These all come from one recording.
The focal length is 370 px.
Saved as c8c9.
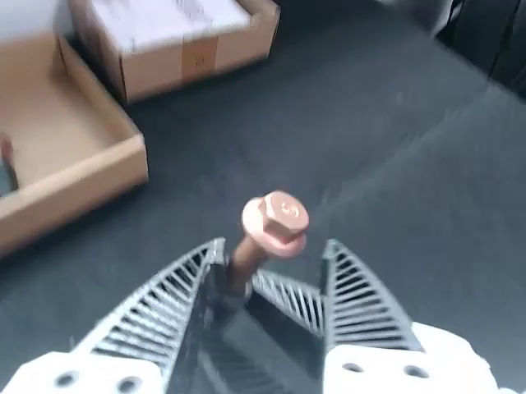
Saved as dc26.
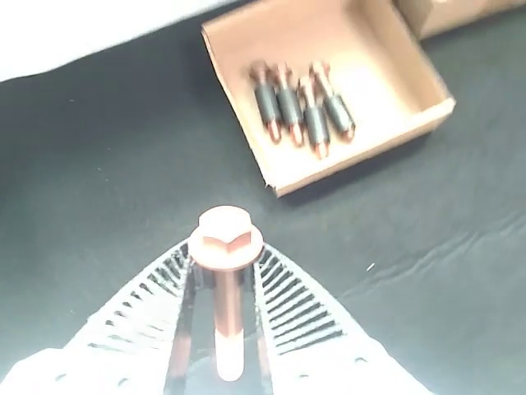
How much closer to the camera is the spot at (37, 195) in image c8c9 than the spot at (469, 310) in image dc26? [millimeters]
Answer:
63 millimeters.
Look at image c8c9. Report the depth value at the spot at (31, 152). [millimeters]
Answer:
273 millimeters.
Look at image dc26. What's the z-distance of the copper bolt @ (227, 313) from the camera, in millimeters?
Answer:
133 millimeters.
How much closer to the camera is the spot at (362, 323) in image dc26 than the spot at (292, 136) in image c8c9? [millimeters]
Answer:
65 millimeters.
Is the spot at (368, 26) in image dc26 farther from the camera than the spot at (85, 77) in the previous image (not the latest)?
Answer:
Yes.
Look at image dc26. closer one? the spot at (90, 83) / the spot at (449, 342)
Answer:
The spot at (449, 342).
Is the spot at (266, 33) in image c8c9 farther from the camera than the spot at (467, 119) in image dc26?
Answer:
Yes.
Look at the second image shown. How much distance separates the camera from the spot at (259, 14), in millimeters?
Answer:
348 millimeters.
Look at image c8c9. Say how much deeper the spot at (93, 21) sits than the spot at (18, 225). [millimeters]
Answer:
93 millimeters.
